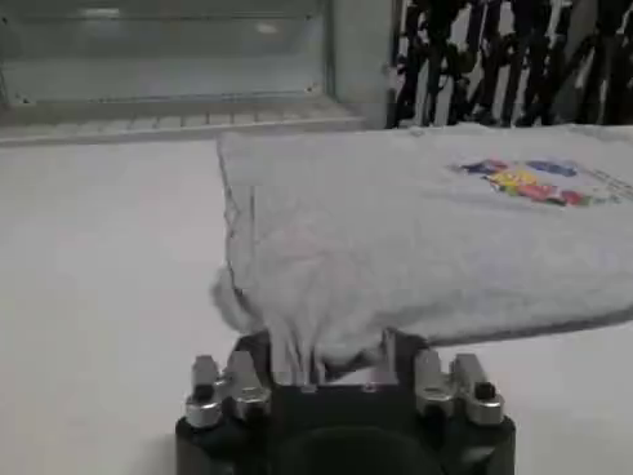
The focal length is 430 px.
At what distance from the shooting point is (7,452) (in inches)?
6.28

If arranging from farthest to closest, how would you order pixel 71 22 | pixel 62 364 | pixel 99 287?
pixel 71 22 → pixel 99 287 → pixel 62 364

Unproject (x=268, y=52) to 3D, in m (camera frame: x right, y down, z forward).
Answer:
(-0.140, -0.542, 1.248)

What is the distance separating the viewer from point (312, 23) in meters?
1.24

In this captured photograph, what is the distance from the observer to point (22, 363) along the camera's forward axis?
0.20 meters

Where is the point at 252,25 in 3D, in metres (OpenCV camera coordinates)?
(-0.183, -0.599, 1.202)

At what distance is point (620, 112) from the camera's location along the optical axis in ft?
4.17

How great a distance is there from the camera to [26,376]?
192 millimetres

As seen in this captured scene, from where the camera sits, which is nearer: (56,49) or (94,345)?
(94,345)

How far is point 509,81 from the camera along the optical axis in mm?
1196

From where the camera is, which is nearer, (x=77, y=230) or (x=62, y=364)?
(x=62, y=364)

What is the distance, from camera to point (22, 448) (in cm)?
16.1

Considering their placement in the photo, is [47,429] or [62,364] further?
[62,364]

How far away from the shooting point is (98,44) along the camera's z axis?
113.3cm

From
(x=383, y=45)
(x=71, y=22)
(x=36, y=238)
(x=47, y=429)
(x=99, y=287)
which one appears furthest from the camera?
(x=71, y=22)

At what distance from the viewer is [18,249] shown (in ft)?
0.94

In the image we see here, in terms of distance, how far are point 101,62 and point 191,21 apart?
0.895 ft

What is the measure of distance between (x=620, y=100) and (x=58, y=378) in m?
1.54

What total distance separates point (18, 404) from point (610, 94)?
1.53m

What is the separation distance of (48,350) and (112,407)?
57 millimetres

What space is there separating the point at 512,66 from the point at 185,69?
0.92m

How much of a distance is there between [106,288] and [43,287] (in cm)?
3.9

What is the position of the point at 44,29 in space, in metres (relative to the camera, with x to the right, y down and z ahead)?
(-0.708, -0.542, 1.088)
